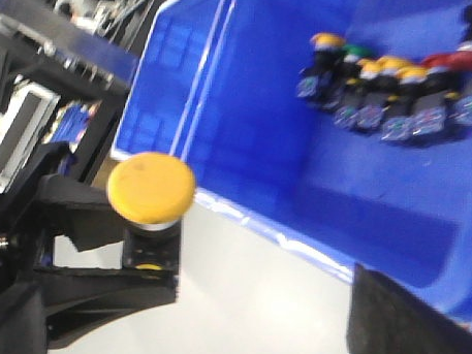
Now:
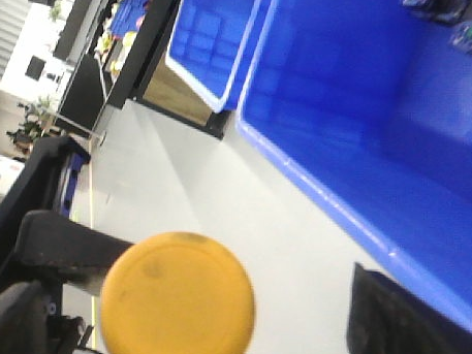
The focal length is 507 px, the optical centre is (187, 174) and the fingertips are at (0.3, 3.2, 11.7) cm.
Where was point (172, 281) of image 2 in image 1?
[150, 171]
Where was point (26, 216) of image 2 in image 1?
[42, 178]
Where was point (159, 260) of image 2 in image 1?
[142, 163]
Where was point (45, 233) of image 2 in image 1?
[56, 186]
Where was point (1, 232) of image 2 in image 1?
[18, 192]
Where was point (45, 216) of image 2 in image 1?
[53, 176]
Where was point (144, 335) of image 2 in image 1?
[135, 194]
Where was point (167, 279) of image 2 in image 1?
[147, 170]
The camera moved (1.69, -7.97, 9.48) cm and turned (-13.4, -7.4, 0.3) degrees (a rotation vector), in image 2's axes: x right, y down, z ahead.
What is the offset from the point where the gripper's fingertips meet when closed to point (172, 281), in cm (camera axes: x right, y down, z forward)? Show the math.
Same point in image 1: (150, 171)
Lens distortion: small
Without the rotation = (150, 171) rotated by (13.4, 7.4, -0.3) degrees = (215, 50)
Disparity in y = 50 - 281 = -231 px
Pixels from centre = 50 - 174 = -124 px
Depth = (focal length * move down - pixels from centre * move ahead) / disparity = (507 * (-7.97) - (-124) * 9.48) / (-231) = (-4040.79 - (-1175.52)) / (-231) = -2865.27 / (-231) = 12.4 cm
Right of the camera = (x - centre x) * depth / focal length = (172 - 187) * 12.4 / 507 = -0.4 cm
Down from the camera = (y - centre y) * depth / focal length = (281 - 174) * 12.4 / 507 = 2.6 cm
Offset = (right, down, depth) - fingertips = (-0.4, 2.6, 12.4) - (0.3, 3.2, 11.7) = (-0.7, -0.6, 0.7) cm
Between the fingers? maybe
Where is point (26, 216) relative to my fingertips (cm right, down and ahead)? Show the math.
Same point in image 1: (42, 178)
Lens distortion: small
Without the rotation = (42, 178) rotated by (13.4, 7.4, -0.3) degrees = (108, 59)
Disparity in y = 59 - 216 = -157 px
Pixels from centre = 59 - 174 = -115 px
Depth = (focal length * move down - pixels from centre * move ahead) / disparity = (507 * (-7.97) - (-115) * 9.48) / (-157) = (-4040.79 - (-1090.2)) / (-157) = -2950.59 / (-157) = 18.8 cm
Right of the camera = (x - centre x) * depth / focal length = (26 - 187) * 18.8 / 507 = -6.0 cm
Down from the camera = (y - centre y) * depth / focal length = (216 - 174) * 18.8 / 507 = 1.6 cm
Offset = (right, down, depth) - fingertips = (-6.0, 1.6, 18.8) - (0.3, 3.2, 11.7) = (-6.3, -1.6, 7.1) cm
Between the fingers? no
